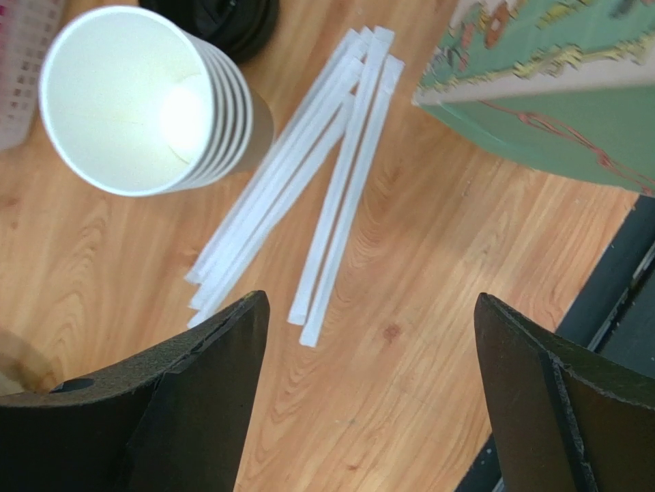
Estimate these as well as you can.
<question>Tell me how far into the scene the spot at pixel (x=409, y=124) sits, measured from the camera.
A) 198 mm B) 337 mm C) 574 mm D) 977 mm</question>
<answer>B</answer>
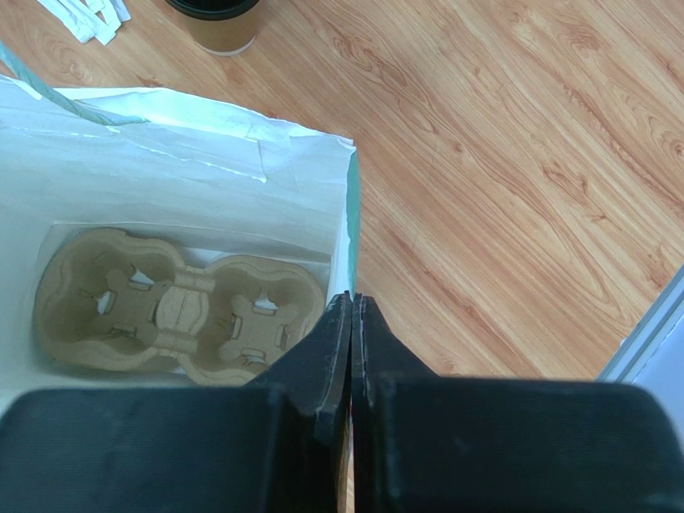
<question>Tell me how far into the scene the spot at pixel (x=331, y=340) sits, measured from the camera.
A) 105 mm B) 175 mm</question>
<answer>A</answer>
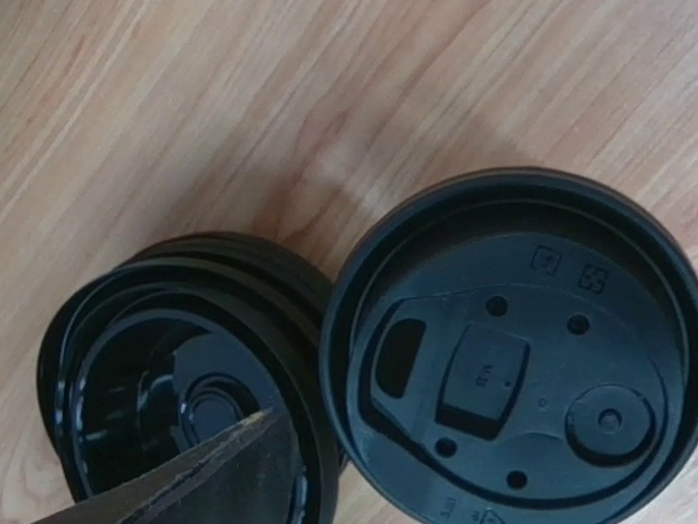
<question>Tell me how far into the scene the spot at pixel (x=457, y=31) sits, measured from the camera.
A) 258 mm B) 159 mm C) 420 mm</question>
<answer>A</answer>
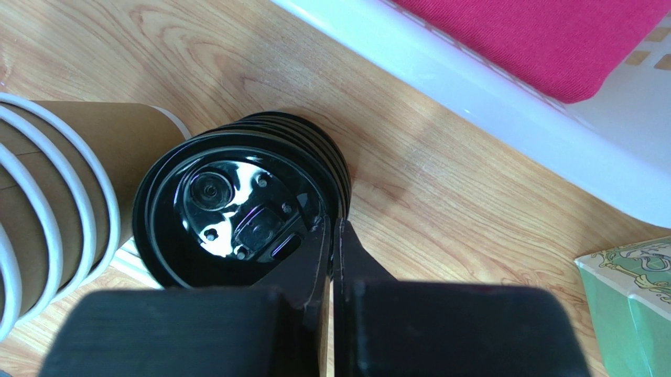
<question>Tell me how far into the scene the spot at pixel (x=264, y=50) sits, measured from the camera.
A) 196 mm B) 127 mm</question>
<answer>A</answer>
